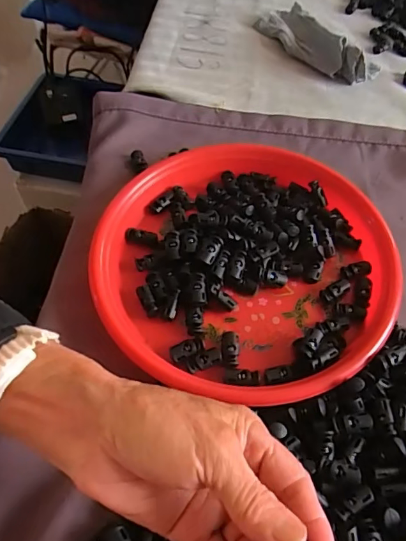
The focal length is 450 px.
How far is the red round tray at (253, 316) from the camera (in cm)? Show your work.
Edge pixels: (88, 275), (402, 275)
True span: about 27.5 cm
Span in pixels = 402 - 88 = 314 px
Distance from the camera = focal length * true span / span in pixels = 450 * 27.5 / 314 = 39.4 cm
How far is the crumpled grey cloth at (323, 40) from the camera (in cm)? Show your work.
Edge pixels: (268, 11), (367, 80)
True span: about 15.7 cm
Span in pixels = sqrt((367 - 268)^2 + (80 - 11)^2) = 121 px
Distance from the camera = focal length * true span / span in pixels = 450 * 15.7 / 121 = 58.4 cm
